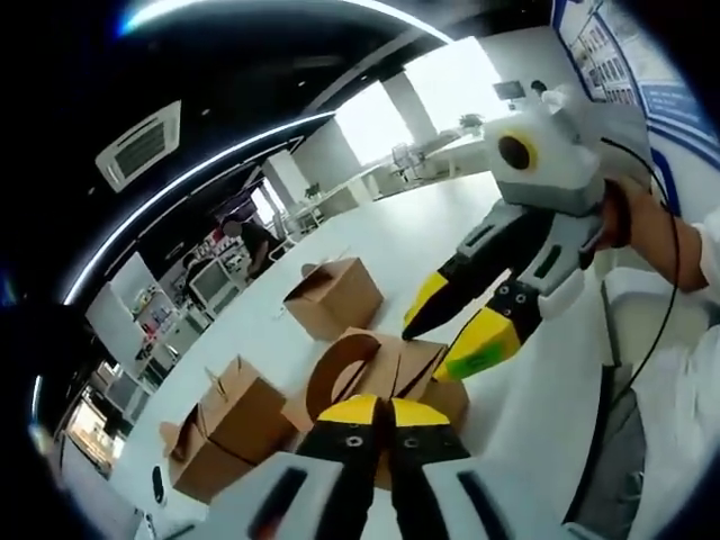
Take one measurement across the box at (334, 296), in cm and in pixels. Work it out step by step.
Real size: about 12.4 cm
Opposite edges: (297, 319), (369, 275)
Size in pixels = sqrt((369 - 297)^2 + (319 - 275)^2) = 84 px
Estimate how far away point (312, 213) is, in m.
4.045
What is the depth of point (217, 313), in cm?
214.1
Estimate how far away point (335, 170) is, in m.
5.107
